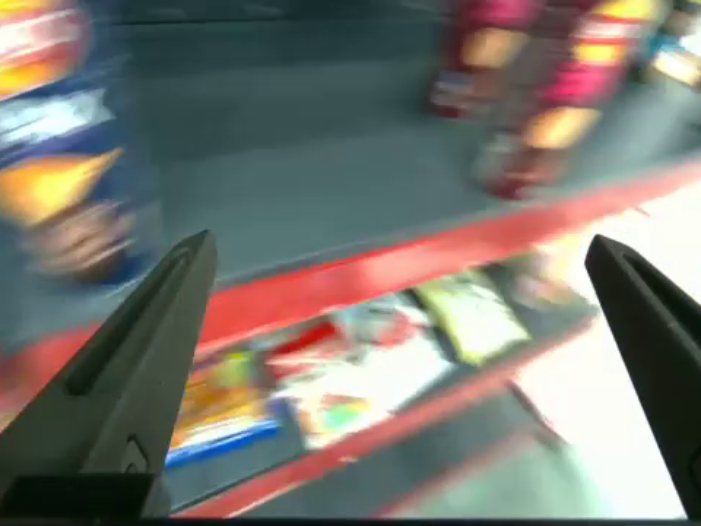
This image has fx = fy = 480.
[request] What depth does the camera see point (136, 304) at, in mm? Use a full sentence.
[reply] In this image, the depth of point (136, 304) is roughly 97 mm.
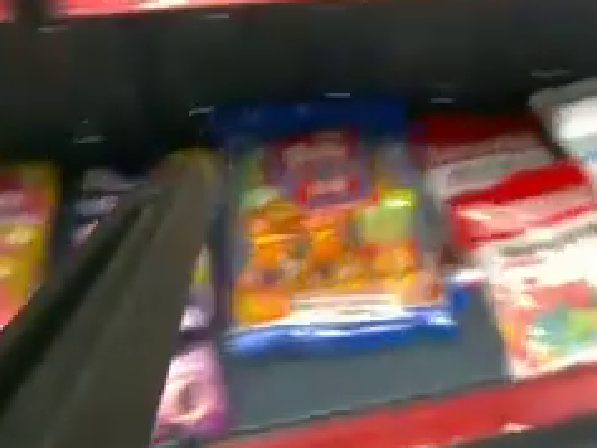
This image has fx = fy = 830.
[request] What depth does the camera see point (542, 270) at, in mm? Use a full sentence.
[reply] In this image, the depth of point (542, 270) is roughly 614 mm.
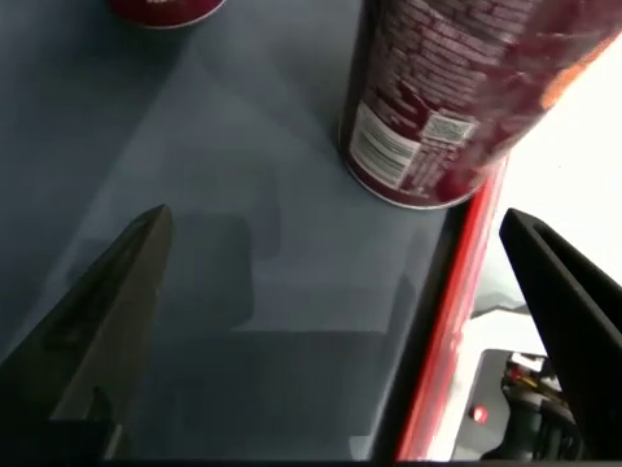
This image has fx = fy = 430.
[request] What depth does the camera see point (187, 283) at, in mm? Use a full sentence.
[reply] In this image, the depth of point (187, 283) is roughly 163 mm.
